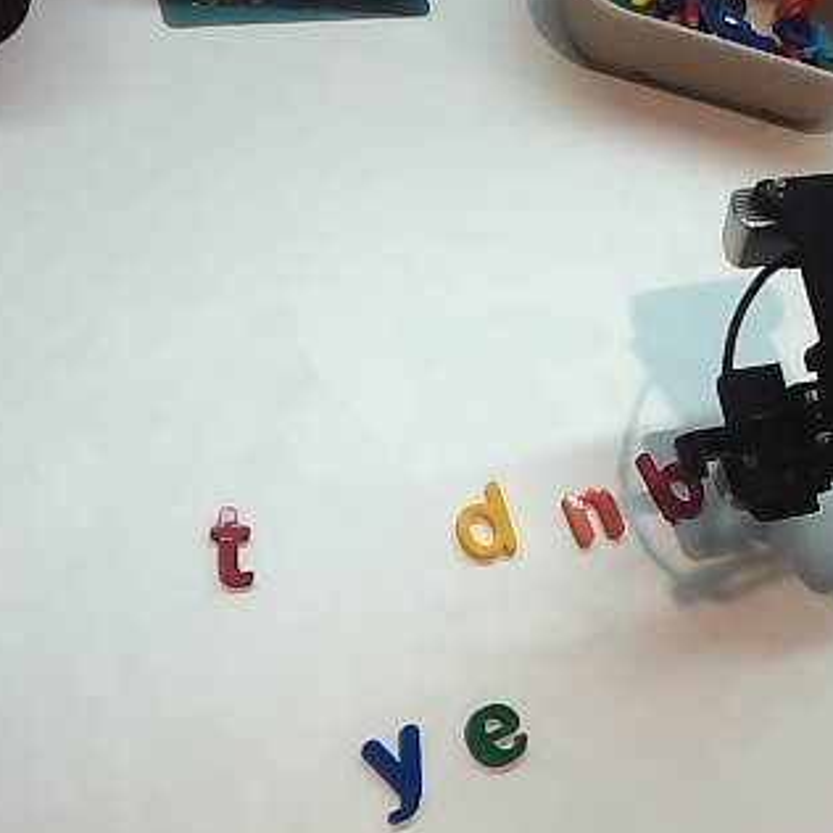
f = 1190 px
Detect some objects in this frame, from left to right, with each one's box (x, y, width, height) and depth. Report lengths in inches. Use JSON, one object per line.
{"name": "colorful plastic letter", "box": [208, 506, 45, 84], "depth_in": 18.1}
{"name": "colorful plastic letter", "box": [361, 722, 61, 103], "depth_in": 17.4}
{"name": "colorful plastic letter", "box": [456, 480, 61, 81], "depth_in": 19.6}
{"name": "colorful plastic letter", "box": [464, 704, 66, 66], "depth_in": 18.1}
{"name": "colorful plastic letter", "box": [561, 488, 64, 60], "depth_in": 20.0}

